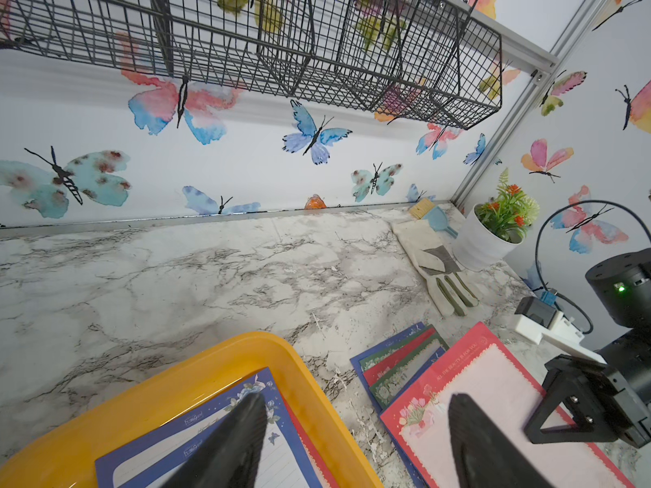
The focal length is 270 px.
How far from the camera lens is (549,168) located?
2.111 ft

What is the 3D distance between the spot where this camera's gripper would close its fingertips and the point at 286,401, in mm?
289

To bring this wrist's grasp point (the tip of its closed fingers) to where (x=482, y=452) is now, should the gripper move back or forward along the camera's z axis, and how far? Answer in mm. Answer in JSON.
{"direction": "back", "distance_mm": 29}

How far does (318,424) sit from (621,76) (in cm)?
83.7

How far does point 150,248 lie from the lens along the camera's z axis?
0.456 metres

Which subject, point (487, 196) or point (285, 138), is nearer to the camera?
point (285, 138)

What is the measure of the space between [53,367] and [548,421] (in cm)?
53.6

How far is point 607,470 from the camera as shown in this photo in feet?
0.782

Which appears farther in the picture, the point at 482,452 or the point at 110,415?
the point at 110,415

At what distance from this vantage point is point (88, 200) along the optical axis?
16.98 inches

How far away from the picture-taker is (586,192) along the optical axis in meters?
0.583

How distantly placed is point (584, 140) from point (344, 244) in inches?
23.68

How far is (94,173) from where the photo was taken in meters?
0.411

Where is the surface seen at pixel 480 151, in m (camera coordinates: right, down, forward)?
(0.459, -0.255, 0.764)

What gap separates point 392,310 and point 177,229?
0.398m

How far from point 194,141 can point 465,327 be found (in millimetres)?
569

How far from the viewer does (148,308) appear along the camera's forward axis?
0.395 metres

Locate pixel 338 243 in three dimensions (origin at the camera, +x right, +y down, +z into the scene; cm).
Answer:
(3.2, 0.1, 57.5)

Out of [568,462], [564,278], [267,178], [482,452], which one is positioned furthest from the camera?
[564,278]

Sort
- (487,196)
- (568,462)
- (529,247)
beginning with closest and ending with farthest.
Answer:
(568,462) < (529,247) < (487,196)

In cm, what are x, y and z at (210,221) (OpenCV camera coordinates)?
(-20.5, -3.7, 52.3)

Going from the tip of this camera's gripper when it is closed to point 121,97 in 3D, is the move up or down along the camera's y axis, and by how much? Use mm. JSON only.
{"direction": "up", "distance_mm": 220}

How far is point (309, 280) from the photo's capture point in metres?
0.493

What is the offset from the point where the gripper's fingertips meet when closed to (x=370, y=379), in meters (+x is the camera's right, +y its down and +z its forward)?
(0.057, 0.137, 0.304)

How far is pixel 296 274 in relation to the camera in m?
0.495

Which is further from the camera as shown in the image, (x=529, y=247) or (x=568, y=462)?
(x=529, y=247)

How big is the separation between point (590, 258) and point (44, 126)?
39.45 inches
